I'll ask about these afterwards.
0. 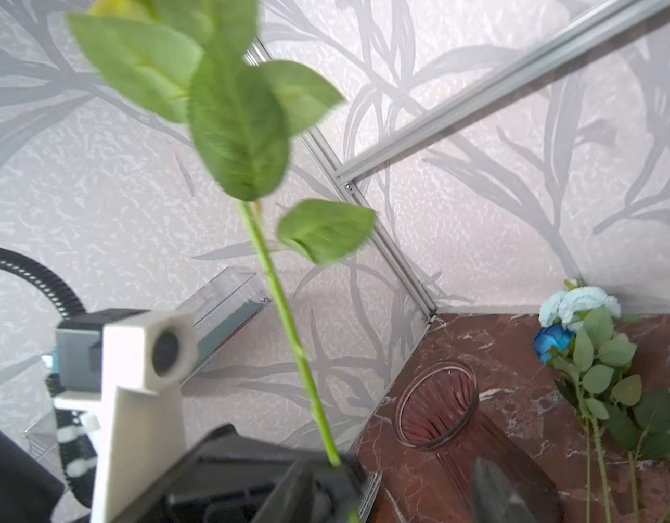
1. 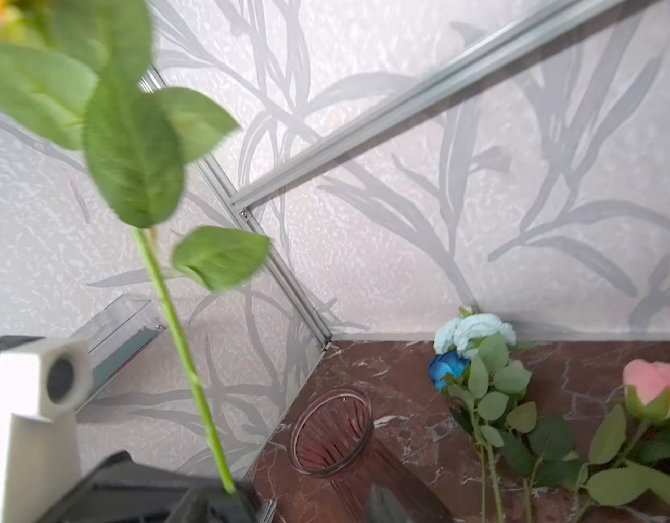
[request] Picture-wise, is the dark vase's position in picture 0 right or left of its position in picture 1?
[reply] Right.
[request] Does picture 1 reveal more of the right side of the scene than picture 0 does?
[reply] Yes.
